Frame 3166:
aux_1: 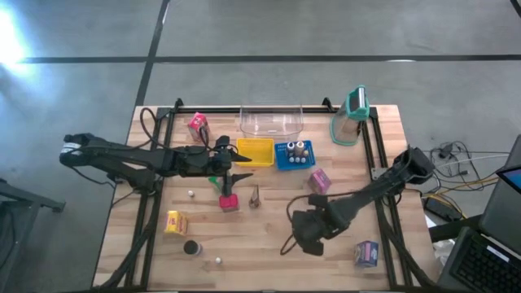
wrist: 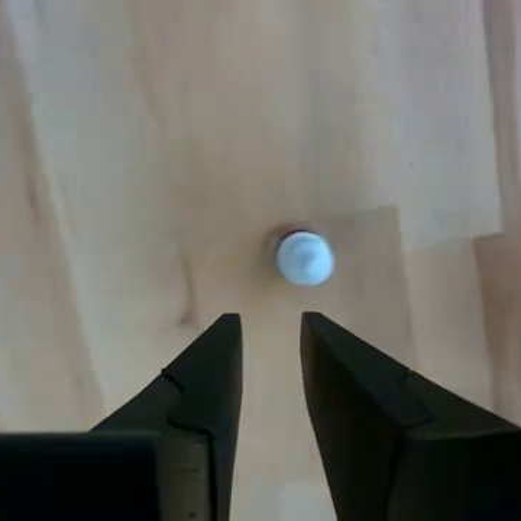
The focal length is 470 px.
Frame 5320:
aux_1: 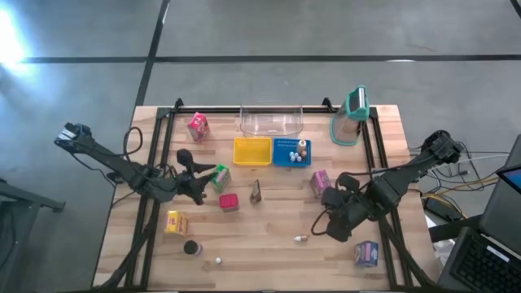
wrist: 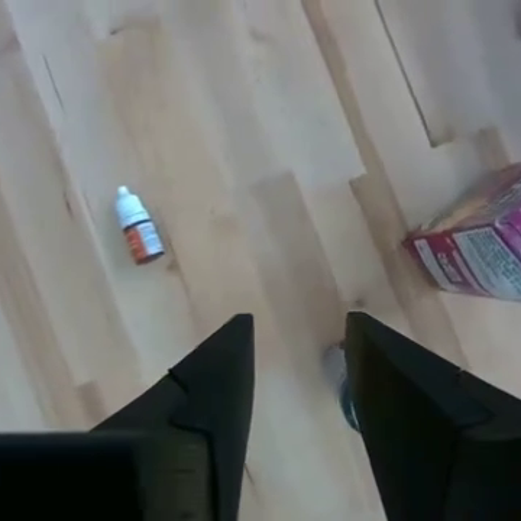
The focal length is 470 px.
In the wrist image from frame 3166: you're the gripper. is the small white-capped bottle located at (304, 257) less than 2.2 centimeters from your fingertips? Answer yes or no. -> No
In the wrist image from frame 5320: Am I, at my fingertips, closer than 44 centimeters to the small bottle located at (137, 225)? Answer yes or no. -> Yes
